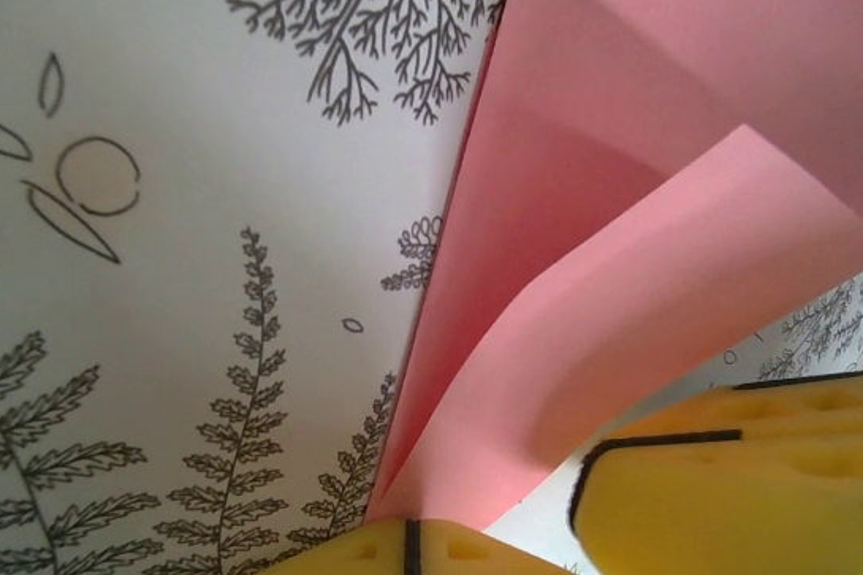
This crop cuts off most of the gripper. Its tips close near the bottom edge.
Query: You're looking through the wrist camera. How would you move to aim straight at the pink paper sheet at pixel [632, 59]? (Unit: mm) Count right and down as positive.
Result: [34, -67]
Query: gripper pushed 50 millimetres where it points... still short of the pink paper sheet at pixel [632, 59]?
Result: no
